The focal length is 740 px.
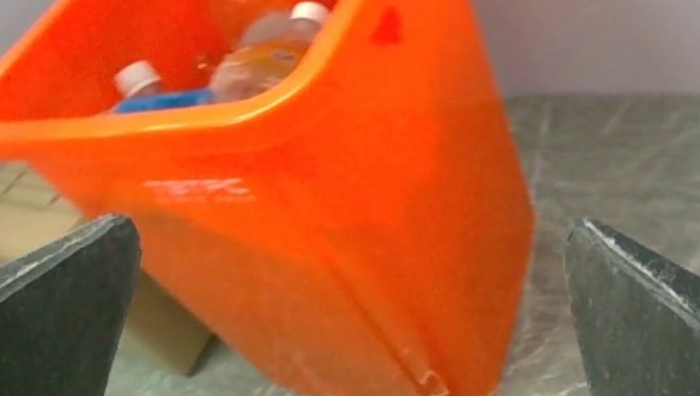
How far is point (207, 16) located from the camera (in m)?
0.674

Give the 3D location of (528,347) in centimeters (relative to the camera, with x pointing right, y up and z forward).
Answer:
(15.4, -12.8, 64.3)

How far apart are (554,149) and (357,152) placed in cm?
41.8

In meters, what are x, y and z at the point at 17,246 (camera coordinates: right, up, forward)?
(-0.295, -0.042, 0.675)

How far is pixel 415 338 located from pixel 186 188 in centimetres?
20.2

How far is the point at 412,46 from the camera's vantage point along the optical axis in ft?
1.497

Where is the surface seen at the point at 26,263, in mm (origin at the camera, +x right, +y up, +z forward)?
(-49, -10, 116)

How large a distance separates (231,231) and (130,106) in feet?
0.389

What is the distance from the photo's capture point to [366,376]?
60.8 centimetres

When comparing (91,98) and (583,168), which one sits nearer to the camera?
(91,98)

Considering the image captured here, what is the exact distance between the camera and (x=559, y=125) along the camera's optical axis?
0.799 m

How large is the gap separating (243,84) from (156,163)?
124 millimetres

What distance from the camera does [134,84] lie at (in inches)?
22.94

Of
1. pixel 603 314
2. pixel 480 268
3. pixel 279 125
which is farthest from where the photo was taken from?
pixel 480 268

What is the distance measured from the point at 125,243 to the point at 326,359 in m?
0.477

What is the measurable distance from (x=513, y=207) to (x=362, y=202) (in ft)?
0.830

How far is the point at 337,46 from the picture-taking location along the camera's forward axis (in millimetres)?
362

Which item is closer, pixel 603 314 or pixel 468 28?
pixel 603 314

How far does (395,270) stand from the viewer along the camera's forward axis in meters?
0.483

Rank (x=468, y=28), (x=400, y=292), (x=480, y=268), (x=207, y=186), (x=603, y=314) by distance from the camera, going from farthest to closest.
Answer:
(x=480, y=268) > (x=468, y=28) > (x=400, y=292) > (x=207, y=186) > (x=603, y=314)

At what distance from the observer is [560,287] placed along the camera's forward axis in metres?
0.668

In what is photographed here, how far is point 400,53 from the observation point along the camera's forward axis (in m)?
0.444

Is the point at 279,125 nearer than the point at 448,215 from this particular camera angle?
Yes
